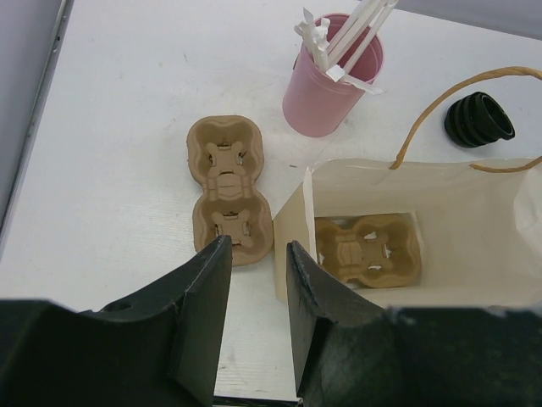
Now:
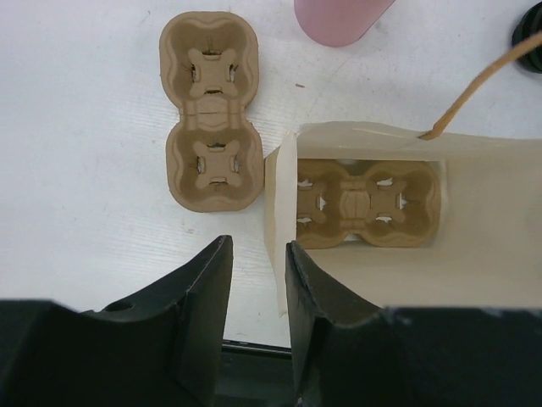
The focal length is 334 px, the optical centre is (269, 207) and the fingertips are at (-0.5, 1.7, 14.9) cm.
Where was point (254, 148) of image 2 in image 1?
[264, 212]
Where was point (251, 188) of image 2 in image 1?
[263, 245]
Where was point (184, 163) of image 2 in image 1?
[207, 227]
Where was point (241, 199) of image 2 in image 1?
[256, 254]
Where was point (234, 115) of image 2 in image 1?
[246, 188]
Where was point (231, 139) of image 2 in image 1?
[243, 208]
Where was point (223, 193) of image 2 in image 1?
[240, 250]
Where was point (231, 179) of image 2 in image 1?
[244, 241]
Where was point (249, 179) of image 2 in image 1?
[261, 237]
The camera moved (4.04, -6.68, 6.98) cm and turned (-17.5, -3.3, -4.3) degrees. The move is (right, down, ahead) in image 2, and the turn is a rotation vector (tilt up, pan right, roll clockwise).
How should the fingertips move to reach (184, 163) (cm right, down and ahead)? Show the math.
Same point in image 1: (207, 227)
Lens distortion: small
Without the rotation = (207, 227) rotated by (17.5, 3.3, 4.3) degrees = (228, 119)
Parallax in x = 228 − 184 = 44 px
Pixels from centre = 228 − 269 = -41 px
Depth = (focal length × move right − pixels from centre × move ahead) ÷ parallax = (334 × 4.04 − (-41) × 6.98) ÷ 44 = (1349.36 − (-286.18)) ÷ 44 = 1635.54 ÷ 44 = 37.2 cm
Right of the camera = (x − centre x) × depth ÷ focal length = (184 − 269) × 37.2 ÷ 334 = -9.5 cm
Down from the camera = (y − centre y) × depth ÷ focal length = (163 − 207) × 37.2 ÷ 334 = -4.9 cm
Offset = (right, down, depth) − fingertips = (-9.5, -4.9, 37.2) − (-0.5, 1.7, 14.9) = (-9.0, -6.6, 22.3) cm
Would the fingertips close on that exact spot? no
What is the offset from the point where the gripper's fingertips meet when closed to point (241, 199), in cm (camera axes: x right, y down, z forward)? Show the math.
Same point in image 1: (256, 254)
Lens distortion: small
Without the rotation = (256, 254) rotated by (17.5, 3.3, 4.3) degrees = (276, 151)
Parallax in y = 151 − 199 = -48 px
Pixels from centre = 151 − 207 = -56 px
Depth = (focal length × move down − pixels from centre × move ahead) ÷ parallax = (334 × (-6.68) − (-56) × 6.98) ÷ (-48) = (-2231.12 − (-390.88)) ÷ (-48) = -1840.24 ÷ (-48) = 38.3 cm
Right of the camera = (x − centre x) × depth ÷ focal length = (241 − 269) × 38.3 ÷ 334 = -3.2 cm
Down from the camera = (y − centre y) × depth ÷ focal length = (199 − 207) × 38.3 ÷ 334 = -0.9 cm
Offset = (right, down, depth) − fingertips = (-3.2, -0.9, 38.3) − (-0.5, 1.7, 14.9) = (-2.7, -2.6, 23.4) cm
Would the fingertips close on that exact spot? no
